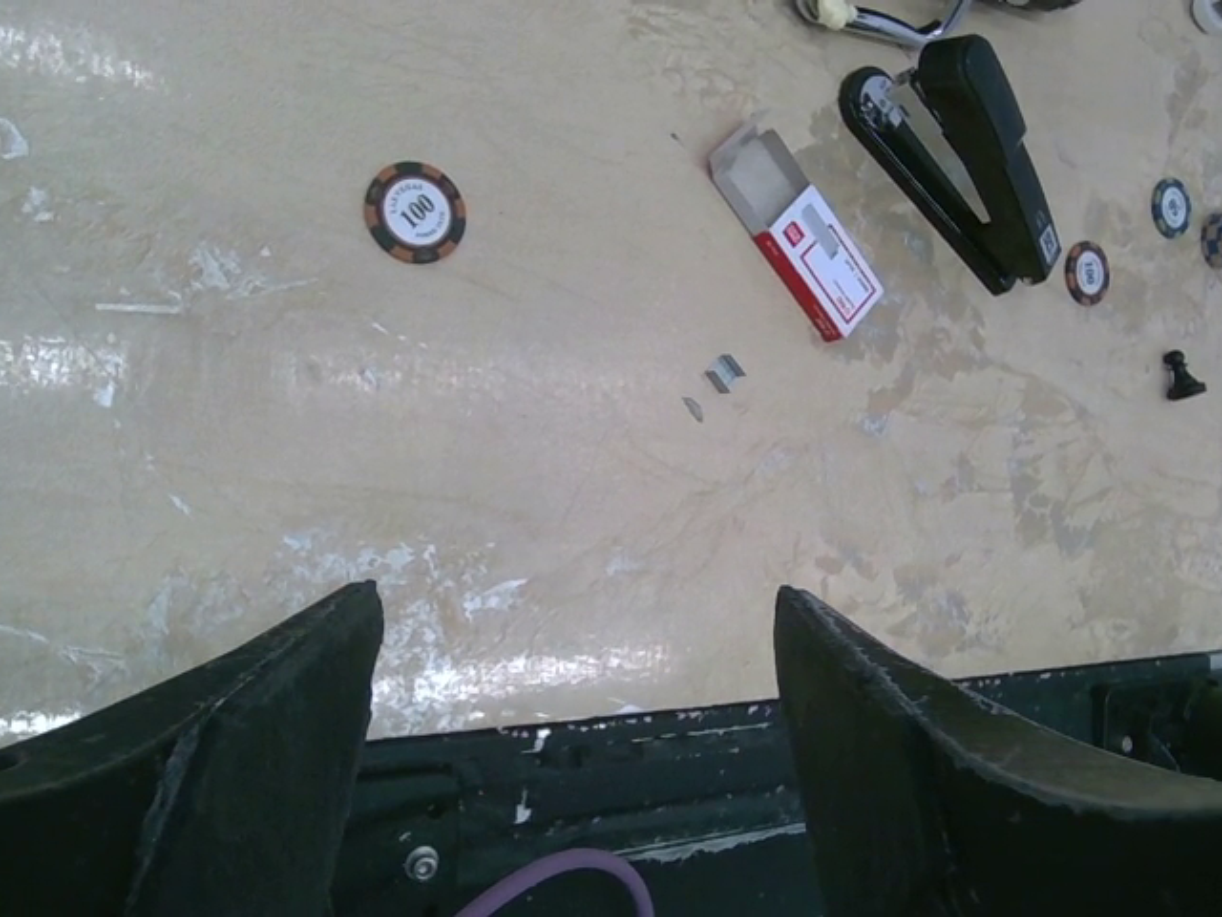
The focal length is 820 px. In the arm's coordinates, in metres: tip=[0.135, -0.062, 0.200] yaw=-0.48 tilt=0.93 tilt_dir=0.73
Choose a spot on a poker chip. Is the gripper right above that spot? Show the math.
Poker chip: pixel (415, 211)
Where the gripper would land: (384, 529)
Offset right in the image ≈ 0.010 m
Offset up in the image ≈ 0.127 m
Image right, in the arm's axes = (cos(yaw), sin(yaw)) = (cos(-0.48), sin(-0.48)) = (0.887, -0.462)
Image up, in the arm's axes = (-sin(yaw), cos(yaw)) = (0.462, 0.887)
Move = offset right × image right + offset up × image up = 0.010 × (0.887, -0.462) + 0.127 × (0.462, 0.887) = (0.068, 0.108) m
New position = tip + move = (0.135, -0.062) + (0.068, 0.108) = (0.203, 0.046) m
Distance to move = √(0.068² + 0.108²) = 0.128 m
Lined up (within 0.02 m)? 0.128 ≥ 0.02, so no
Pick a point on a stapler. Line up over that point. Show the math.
Stapler: pixel (932, 115)
Where the gripper would land: (384, 529)
Offset right in the image ≈ 0.256 m
Offset up in the image ≈ 0.201 m
Image right, in the arm's axes = (cos(yaw), sin(yaw)) = (cos(-0.48), sin(-0.48)) = (0.887, -0.462)
Image up, in the arm's axes = (-sin(yaw), cos(yaw)) = (0.462, 0.887)
Move = offset right × image right + offset up × image up = 0.256 × (0.887, -0.462) + 0.201 × (0.462, 0.887) = (0.320, 0.060) m
New position = tip + move = (0.135, -0.062) + (0.320, 0.060) = (0.455, -0.002) m
Distance to move = √(0.320² + 0.060²) = 0.326 m
Lined up already (within 0.02 m)? 0.326 ≥ 0.02, so no
